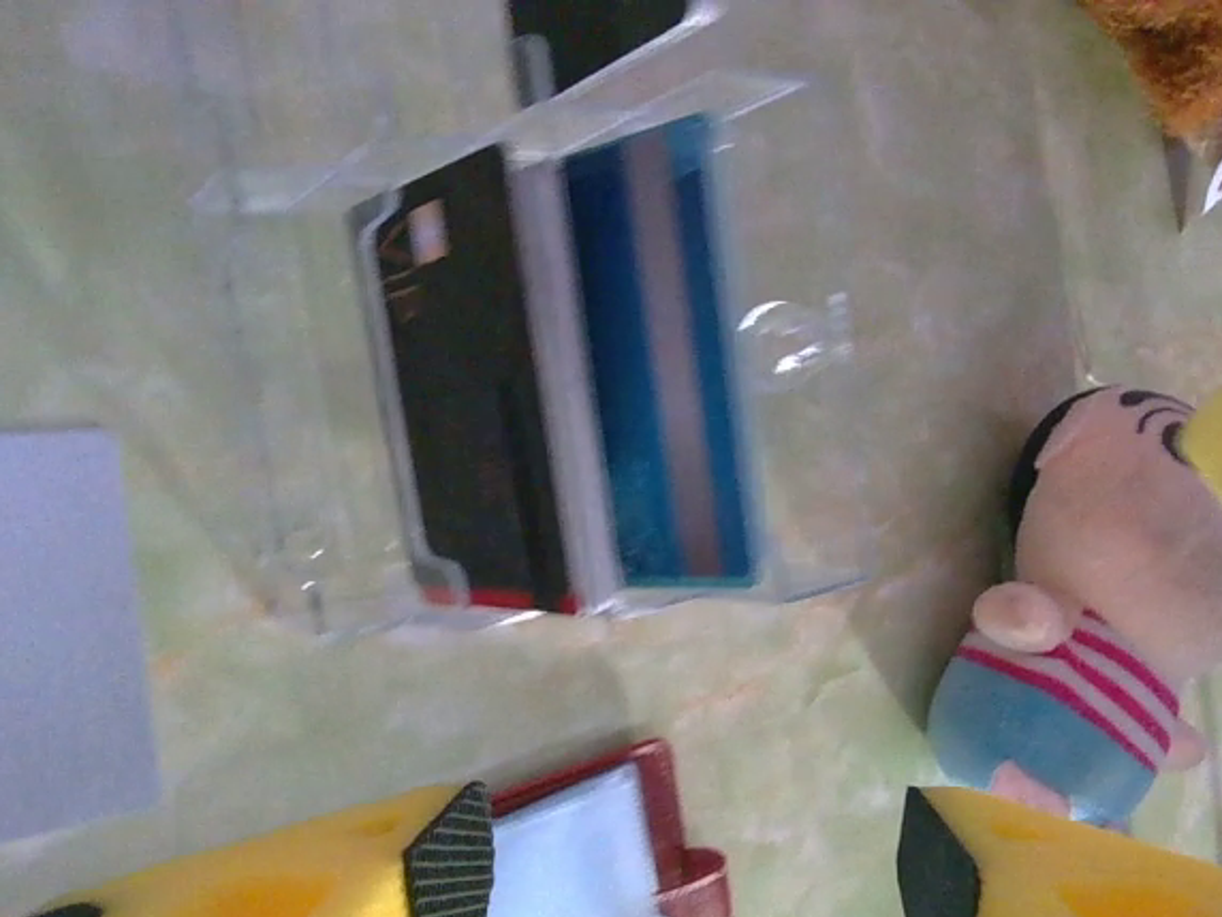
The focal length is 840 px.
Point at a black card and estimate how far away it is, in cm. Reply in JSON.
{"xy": [460, 407], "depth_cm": 17.3}
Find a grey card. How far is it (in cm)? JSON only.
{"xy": [75, 620], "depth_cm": 18.1}
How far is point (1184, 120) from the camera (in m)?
0.355
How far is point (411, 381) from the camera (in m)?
0.182
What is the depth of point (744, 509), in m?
0.161
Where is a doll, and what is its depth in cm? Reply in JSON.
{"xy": [1111, 620], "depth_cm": 28.8}
